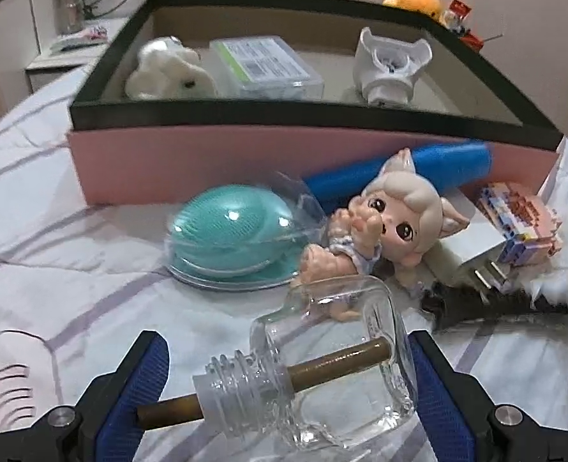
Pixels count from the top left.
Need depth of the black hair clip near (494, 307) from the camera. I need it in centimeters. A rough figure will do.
17 centimeters or so.
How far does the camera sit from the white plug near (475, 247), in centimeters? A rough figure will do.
It's 17 centimeters away.
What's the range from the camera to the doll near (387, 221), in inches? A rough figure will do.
It's roughly 6 inches from the lens.
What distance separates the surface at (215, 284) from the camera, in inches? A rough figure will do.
About 6 inches from the camera.
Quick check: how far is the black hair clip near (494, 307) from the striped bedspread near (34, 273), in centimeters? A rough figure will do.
Best guess: 22 centimeters.
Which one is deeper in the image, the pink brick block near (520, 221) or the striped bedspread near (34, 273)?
That would be the pink brick block.
